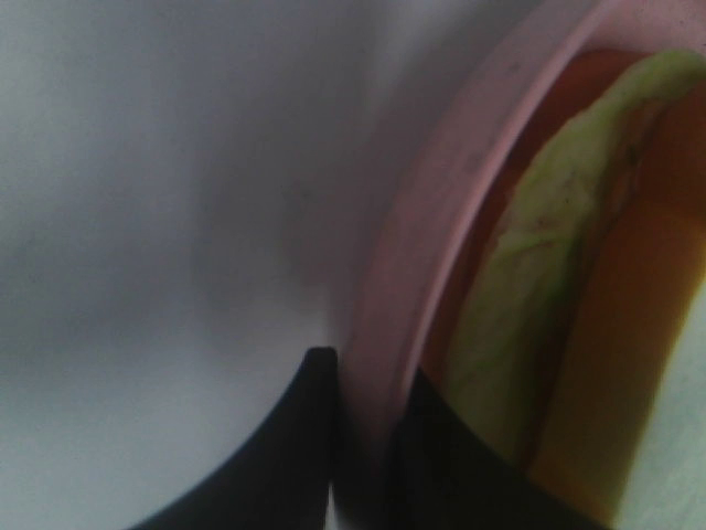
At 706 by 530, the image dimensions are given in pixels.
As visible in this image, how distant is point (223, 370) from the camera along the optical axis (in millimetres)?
151

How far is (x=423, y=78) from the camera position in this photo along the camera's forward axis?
157mm

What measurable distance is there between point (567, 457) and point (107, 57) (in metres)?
0.127

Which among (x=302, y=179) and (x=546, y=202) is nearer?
(x=546, y=202)

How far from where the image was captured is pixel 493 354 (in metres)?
0.115

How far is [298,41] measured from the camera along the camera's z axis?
0.454 feet

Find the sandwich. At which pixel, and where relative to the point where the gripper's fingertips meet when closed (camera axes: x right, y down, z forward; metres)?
[552,299], offset (0.041, -0.020, -0.005)

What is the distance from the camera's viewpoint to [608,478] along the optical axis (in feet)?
0.346

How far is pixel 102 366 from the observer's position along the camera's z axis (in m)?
0.135

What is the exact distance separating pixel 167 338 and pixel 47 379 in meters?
0.027

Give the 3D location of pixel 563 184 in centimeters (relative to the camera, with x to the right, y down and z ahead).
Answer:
(4.3, -1.2, 11.3)

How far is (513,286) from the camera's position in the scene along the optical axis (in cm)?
11.4

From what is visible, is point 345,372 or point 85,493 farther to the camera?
point 85,493

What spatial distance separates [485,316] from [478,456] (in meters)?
0.042

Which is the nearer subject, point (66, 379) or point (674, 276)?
point (674, 276)

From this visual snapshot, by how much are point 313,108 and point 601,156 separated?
71 millimetres

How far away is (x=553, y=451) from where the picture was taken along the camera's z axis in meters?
0.114

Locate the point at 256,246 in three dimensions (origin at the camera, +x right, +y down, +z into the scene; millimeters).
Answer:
(-26, 1, 146)
